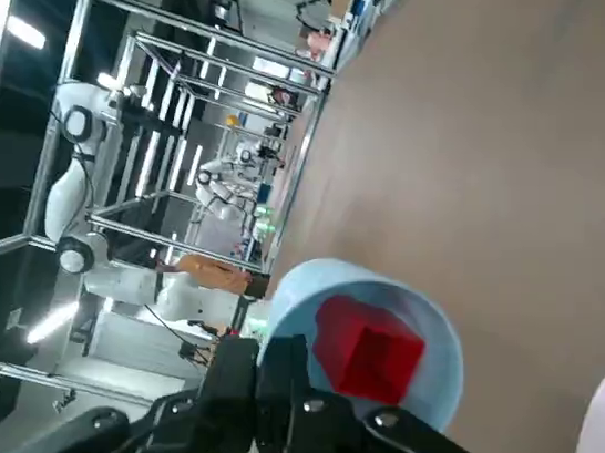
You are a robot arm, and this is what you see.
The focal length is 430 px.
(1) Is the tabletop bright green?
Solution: No, it's brown.
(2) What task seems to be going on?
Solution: Handling a cup with a red object inside.
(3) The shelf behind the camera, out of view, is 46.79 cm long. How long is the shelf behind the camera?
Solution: 46.79 cm
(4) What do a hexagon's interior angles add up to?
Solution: The interior angles of a hexagon add up to 720 degrees.
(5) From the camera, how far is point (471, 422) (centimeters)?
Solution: Approx. 33.0 cm
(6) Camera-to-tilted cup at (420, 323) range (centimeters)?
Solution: Approx. 17.0 cm
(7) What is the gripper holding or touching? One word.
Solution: Cup
